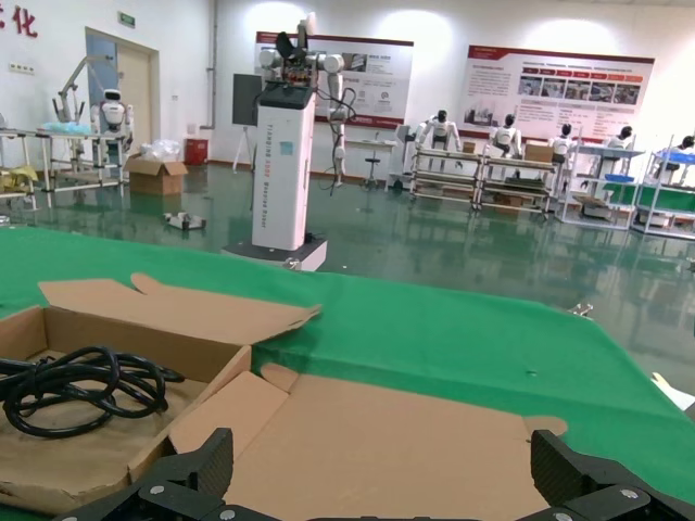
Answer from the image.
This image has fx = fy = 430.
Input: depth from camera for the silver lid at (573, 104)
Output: The camera can't see the silver lid from here.
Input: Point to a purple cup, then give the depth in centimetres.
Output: The camera can't see the purple cup from here.
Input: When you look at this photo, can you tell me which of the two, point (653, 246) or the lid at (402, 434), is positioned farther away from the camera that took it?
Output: point (653, 246)
